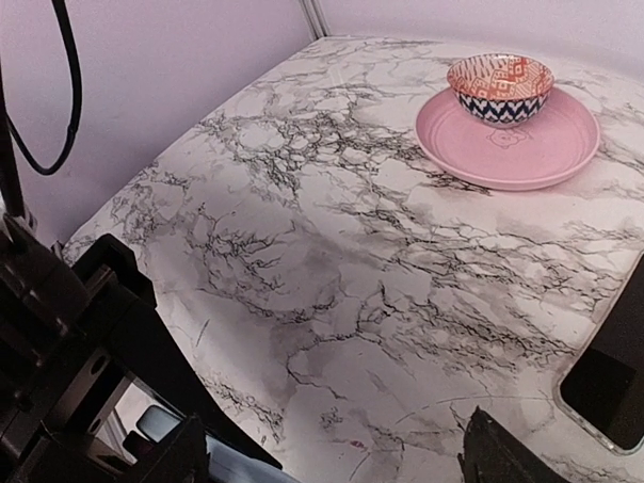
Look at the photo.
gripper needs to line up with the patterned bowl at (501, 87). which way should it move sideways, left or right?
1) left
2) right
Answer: 2
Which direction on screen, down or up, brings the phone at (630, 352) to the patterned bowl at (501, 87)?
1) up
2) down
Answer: 1
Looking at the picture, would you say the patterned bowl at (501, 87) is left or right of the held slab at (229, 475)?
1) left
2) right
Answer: 2
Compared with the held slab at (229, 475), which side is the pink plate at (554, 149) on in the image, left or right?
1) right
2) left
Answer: 1
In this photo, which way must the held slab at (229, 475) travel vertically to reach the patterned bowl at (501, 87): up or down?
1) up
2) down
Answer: 1
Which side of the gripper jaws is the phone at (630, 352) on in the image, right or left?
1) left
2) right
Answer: 2
